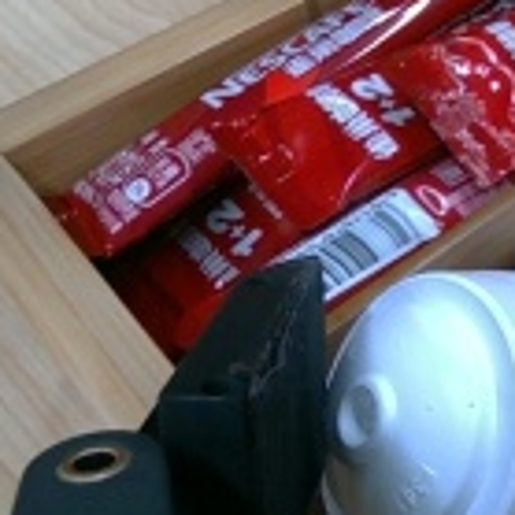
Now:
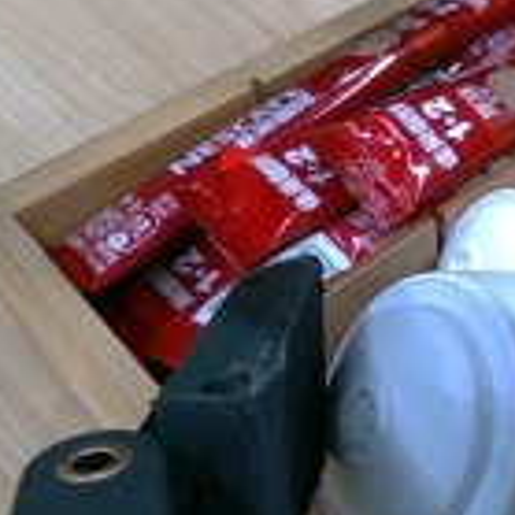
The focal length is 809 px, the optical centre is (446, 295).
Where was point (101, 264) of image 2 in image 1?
[116, 220]
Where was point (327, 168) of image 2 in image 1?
[408, 104]
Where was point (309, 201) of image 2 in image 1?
[384, 147]
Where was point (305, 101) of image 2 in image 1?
[374, 19]
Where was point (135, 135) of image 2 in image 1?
[158, 55]
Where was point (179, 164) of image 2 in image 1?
[215, 94]
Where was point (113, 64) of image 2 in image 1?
out of view
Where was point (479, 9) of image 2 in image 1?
out of view
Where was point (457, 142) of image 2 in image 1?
out of view
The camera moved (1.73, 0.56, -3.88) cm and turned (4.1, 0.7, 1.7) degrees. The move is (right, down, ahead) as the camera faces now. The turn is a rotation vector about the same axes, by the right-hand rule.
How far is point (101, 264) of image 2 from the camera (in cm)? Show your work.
Match in image 1: (116, 220)
Lens distortion: small
With the camera's turn undone = (116, 220) rotated by (-4.1, -0.7, -1.7) degrees = (104, 288)
Disparity in y = 288 - 264 = 24 px
Pixels from centre = 288 - 295 = -7 px
Depth = (focal length × move down - pixels from centre × move ahead) / disparity = (809 × 0.56 - (-7) × (-3.88)) / 24 = (453.04 - 27.16) / 24 = 425.88 / 24 = 17.7 cm
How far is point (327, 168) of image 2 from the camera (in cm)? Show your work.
Match in image 1: (408, 104)
Lens distortion: small
With the camera's turn undone = (408, 104) rotated by (-4.1, -0.7, -1.7) degrees = (394, 165)
Disparity in x = 394 - 327 = 67 px
Pixels from centre = 394 - 446 = -52 px
Depth = (focal length × move right - pixels from centre × move ahead) / disparity = (809 × 1.73 - (-52) × (-3.88)) / 67 = (1399.57 - 201.76) / 67 = 1197.81 / 67 = 17.9 cm
